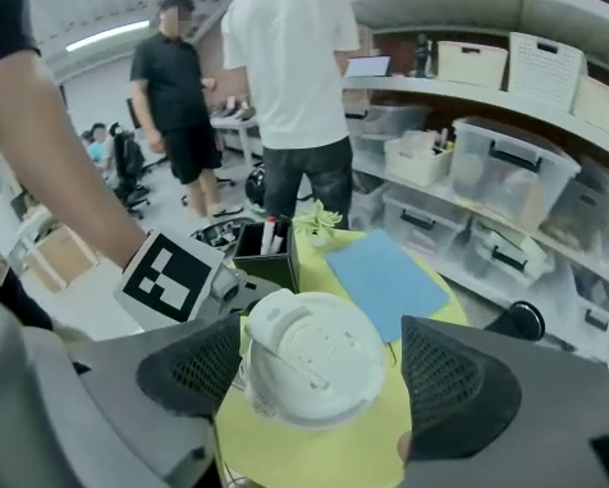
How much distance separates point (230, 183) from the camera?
225.5 cm

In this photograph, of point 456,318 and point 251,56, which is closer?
point 456,318

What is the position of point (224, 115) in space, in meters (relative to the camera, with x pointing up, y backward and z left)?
(1.919, -2.502, 1.263)

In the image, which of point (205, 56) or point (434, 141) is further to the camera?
point (205, 56)

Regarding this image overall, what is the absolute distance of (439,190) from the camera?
0.67 meters

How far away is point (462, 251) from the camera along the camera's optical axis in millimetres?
824

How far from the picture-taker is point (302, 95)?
517mm

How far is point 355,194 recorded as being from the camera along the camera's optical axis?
100.5 cm

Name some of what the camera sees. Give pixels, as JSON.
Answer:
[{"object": "lid", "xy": [314, 356]}]

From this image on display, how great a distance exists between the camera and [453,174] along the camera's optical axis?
1.824 feet

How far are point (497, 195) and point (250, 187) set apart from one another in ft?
5.25

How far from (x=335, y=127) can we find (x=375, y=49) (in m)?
0.99

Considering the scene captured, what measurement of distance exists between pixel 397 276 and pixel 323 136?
52.8 centimetres

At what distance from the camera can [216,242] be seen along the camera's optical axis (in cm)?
138.9

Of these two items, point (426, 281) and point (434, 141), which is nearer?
point (426, 281)

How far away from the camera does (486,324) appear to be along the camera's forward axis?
2.493 ft

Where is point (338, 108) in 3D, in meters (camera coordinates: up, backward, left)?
(0.471, -0.572, -0.112)

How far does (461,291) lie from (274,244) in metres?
1.16
